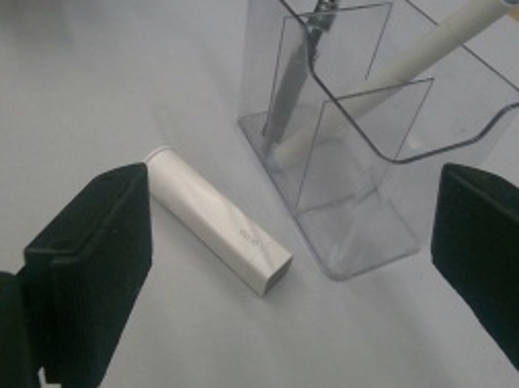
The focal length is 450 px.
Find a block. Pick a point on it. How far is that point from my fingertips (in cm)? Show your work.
Where the fingertips would meet: at (281, 198), depth ≈ 11.2 cm
Block: at (220, 218), depth ≈ 21.2 cm
Forward = object depth − fingertip depth = 21.2 − 11.2 = 10.0 cm
Right of the fingertips ≈ -2.1 cm
Down from the fingertips ≈ 1.7 cm
Distance = √(forward² + right² + down²) = √(10.0² + (-2.1)² + 1.7²) = 10.4 cm
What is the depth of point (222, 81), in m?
0.32
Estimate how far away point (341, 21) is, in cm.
21.0
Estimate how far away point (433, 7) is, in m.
0.43
